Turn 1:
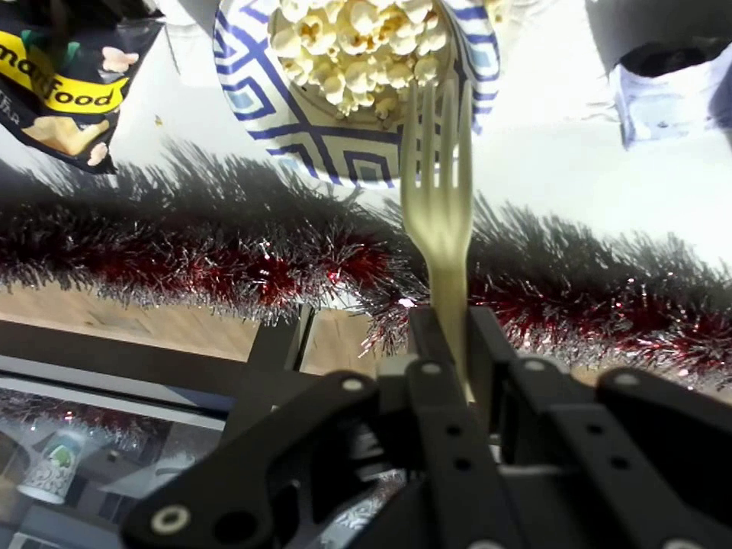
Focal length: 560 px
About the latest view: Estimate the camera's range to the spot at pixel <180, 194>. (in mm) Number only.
457
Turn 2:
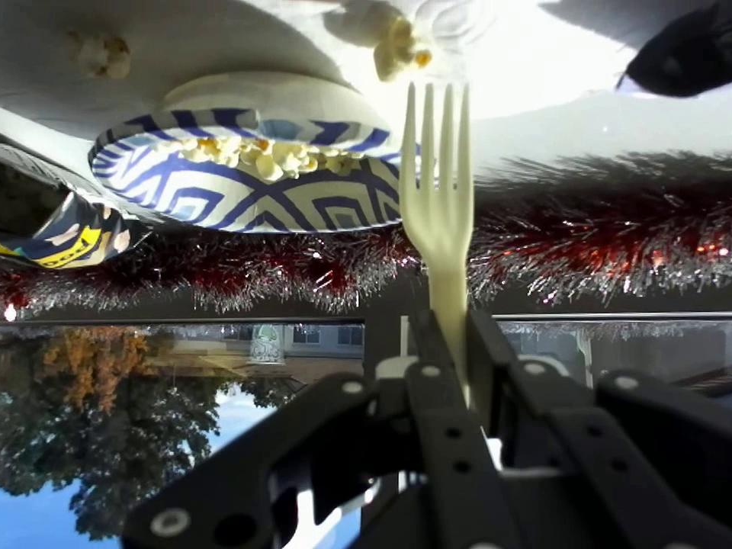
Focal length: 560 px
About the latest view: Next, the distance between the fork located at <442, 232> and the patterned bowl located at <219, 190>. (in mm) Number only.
156
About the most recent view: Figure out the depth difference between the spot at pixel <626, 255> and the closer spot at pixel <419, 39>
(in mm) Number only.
178
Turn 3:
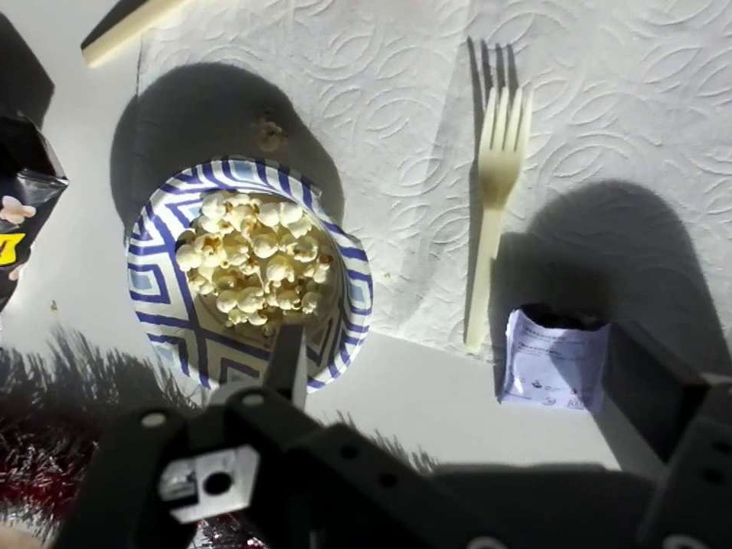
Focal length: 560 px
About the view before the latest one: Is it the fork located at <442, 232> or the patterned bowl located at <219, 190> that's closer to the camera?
fork
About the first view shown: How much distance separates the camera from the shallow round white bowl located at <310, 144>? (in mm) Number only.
348
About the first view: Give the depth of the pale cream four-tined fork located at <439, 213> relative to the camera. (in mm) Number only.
172
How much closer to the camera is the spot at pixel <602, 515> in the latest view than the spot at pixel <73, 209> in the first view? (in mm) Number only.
411
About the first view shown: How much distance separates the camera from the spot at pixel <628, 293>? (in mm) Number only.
442
